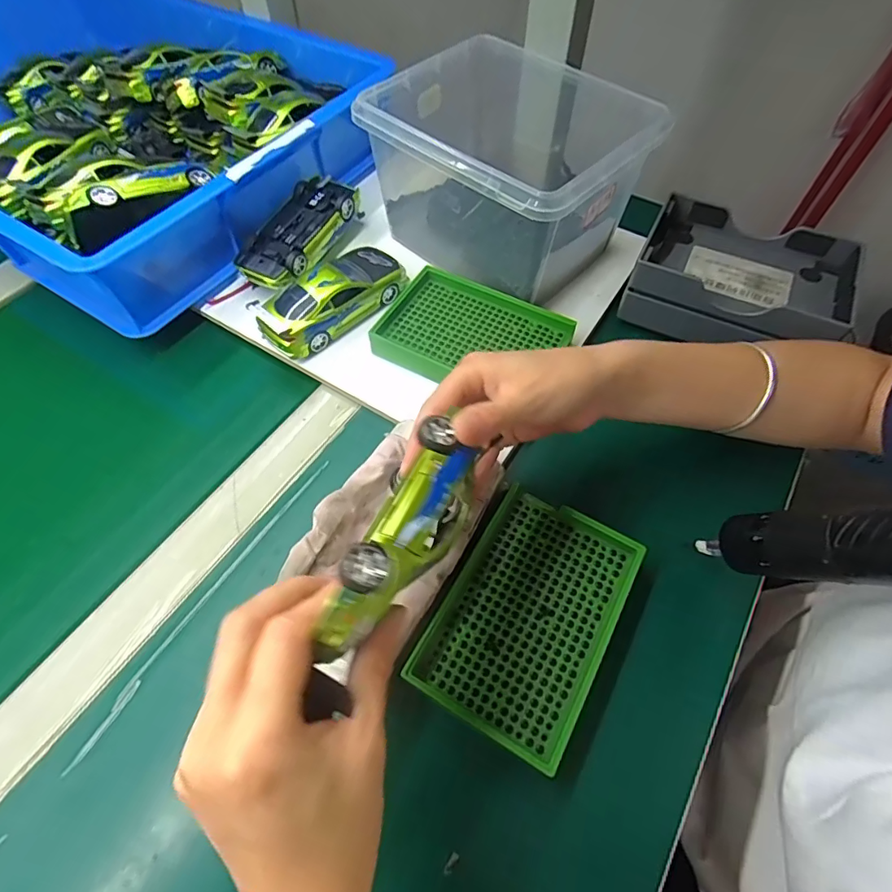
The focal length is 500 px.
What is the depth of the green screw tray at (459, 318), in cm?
39.8
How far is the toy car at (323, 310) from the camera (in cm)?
41.3
